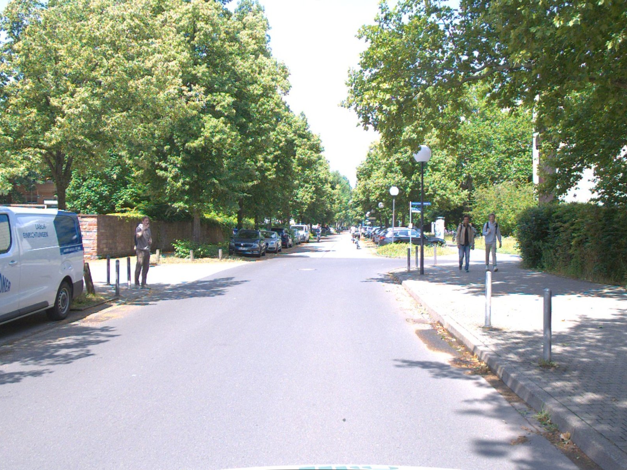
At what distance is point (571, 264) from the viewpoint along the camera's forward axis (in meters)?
18.4

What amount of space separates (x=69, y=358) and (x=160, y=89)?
8213 mm

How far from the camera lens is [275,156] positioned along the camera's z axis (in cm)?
4162

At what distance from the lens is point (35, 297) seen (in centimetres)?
1008

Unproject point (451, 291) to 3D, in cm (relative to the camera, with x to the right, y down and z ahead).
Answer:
(314, 124, 1441)

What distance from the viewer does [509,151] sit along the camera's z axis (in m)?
70.3

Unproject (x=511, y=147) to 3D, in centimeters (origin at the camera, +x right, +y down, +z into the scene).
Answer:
(2202, -927, 7024)

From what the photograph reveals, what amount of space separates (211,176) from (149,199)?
28.0 ft

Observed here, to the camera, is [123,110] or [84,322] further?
[123,110]

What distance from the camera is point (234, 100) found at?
33.6 meters

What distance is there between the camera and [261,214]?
42992mm

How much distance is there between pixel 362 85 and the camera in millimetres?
16146

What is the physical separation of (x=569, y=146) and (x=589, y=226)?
10.7 metres

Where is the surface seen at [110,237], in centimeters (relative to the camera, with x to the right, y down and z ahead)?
(-967, 14, 3013)

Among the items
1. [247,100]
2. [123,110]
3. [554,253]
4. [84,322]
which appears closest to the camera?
[84,322]

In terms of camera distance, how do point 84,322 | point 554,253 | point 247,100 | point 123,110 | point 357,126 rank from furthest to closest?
point 247,100 > point 554,253 > point 357,126 > point 123,110 > point 84,322

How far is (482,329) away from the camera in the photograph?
9.24m

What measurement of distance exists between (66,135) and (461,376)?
27.9ft

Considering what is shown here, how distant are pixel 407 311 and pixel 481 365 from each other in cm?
487

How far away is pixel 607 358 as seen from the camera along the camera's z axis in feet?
23.0

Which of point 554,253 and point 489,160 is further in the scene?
point 489,160

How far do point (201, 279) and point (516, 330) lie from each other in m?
12.3

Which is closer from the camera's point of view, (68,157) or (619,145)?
(68,157)
